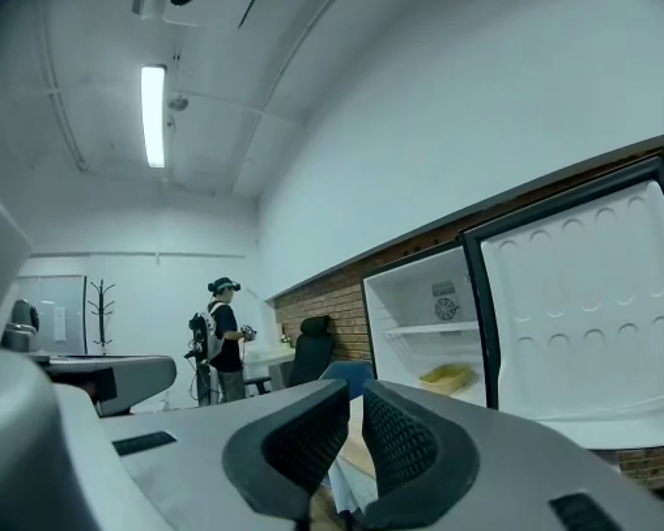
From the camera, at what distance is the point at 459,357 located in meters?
0.592

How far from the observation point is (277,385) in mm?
2714

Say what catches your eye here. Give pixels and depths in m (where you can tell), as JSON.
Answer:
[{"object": "fridge door", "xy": [583, 321]}, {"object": "yellow container", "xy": [446, 378], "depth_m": 0.540}]

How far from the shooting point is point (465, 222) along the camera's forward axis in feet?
2.621

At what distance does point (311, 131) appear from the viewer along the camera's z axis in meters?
1.862

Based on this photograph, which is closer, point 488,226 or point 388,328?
point 488,226

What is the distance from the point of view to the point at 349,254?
4.273ft

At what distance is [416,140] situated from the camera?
34.50 inches

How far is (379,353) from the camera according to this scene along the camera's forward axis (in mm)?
677

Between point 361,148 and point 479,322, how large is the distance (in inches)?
49.94

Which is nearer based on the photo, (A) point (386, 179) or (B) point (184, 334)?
(A) point (386, 179)

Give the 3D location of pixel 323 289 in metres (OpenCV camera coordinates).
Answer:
(-0.081, 0.224, 1.836)

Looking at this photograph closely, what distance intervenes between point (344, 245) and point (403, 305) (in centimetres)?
66.5

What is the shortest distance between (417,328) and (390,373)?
226 mm

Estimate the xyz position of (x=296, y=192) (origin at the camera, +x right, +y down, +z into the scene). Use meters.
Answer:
(-0.385, -0.768, 2.063)

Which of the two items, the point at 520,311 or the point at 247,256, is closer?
the point at 520,311

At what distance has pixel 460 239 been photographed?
395mm

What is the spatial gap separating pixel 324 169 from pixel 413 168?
2.957ft
